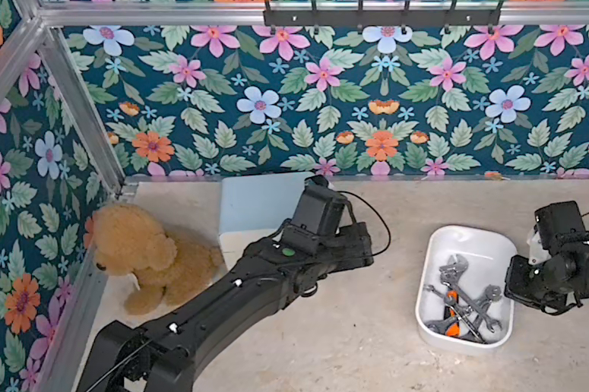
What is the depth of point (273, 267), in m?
0.640
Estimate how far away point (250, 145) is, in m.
1.201
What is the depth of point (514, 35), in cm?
100.6
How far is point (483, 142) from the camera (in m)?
1.197
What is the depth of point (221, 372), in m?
0.943
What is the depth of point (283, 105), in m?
1.124
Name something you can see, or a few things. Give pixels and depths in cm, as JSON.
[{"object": "black hook rail", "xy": [314, 18], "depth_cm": 94.8}, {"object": "brown teddy bear", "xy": [122, 238], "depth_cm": 89.7}]
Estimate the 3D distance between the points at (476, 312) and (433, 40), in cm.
50.1
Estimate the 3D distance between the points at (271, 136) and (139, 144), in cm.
28.7
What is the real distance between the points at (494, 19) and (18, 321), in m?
0.953
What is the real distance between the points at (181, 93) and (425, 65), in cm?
47.8
